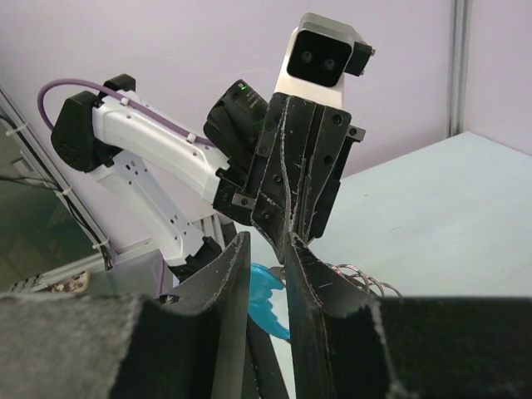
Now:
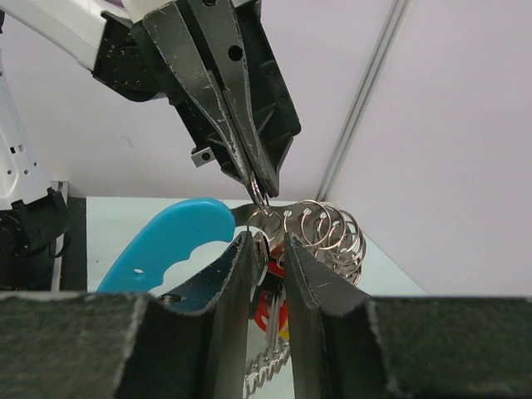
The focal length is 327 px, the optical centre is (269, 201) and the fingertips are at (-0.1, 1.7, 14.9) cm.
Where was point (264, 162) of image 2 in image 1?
[307, 228]
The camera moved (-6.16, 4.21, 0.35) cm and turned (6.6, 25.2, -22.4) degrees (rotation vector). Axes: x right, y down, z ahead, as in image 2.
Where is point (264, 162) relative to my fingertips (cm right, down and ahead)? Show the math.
Match in image 1: (307, 228)
Lens distortion: small
With the camera's turn undone = (307, 228) rotated by (-6.6, -25.2, 22.4) degrees = (140, 253)
Shift in x = 140 - 264 = -124 px
Pixels from centre = 140 - 269 = -129 px
Depth = (focal length × move right - pixels from centre × move ahead) / shift = (327 × (-6.16) - (-129) × 0.35) / (-124) = (-2014.32 - (-45.15)) / (-124) = -1969.17 / (-124) = 15.9 cm
Right of the camera = (x - centre x) × depth / focal length = (264 - 269) × 15.9 / 327 = -0.2 cm
Down from the camera = (y - centre y) × depth / focal length = (162 - 201) × 15.9 / 327 = -1.9 cm
Offset = (right, down, depth) - fingertips = (-0.2, -1.9, 15.9) - (-0.1, 1.7, 14.9) = (-0.1, -3.6, 1.0) cm
Is that point where the fingertips would close? no
